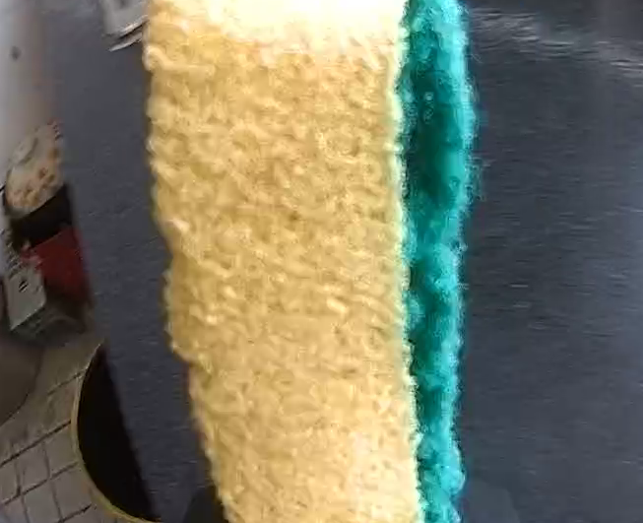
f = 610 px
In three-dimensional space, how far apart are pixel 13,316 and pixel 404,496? around 138.8 centimeters
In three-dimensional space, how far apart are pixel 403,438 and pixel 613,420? around 18.2 centimeters
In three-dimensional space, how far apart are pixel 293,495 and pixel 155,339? around 24.7 centimeters
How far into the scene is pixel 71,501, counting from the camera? around 116.7 centimeters
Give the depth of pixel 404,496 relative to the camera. around 6.9 centimeters
